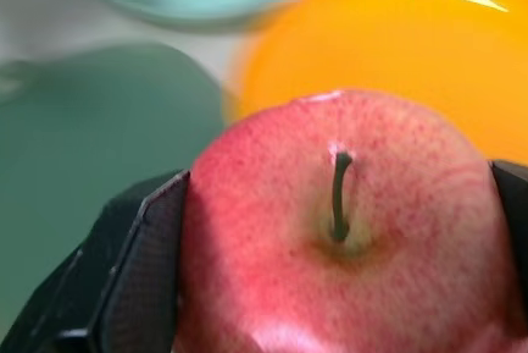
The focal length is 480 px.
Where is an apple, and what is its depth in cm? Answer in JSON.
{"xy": [350, 301], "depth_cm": 7.7}
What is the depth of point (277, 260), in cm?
8.3
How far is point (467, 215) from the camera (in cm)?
8.6
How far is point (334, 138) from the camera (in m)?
0.10
